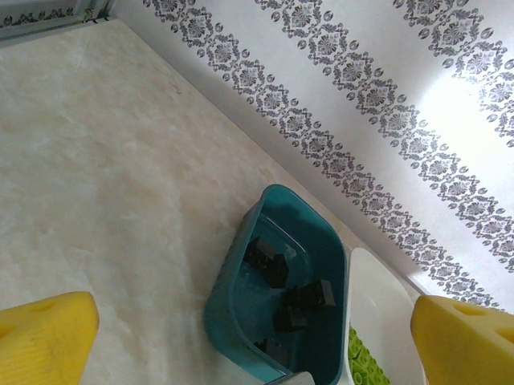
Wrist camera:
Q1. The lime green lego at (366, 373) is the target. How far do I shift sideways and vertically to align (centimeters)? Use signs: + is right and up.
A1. +15.2, -32.7

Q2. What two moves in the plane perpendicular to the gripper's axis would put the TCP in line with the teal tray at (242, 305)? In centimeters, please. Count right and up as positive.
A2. -1.4, -21.3

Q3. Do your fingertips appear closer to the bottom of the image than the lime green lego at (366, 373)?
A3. no

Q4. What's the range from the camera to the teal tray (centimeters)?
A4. 37.8

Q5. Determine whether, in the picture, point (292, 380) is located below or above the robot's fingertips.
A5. below

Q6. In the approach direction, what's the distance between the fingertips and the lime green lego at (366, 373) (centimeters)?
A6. 20.4

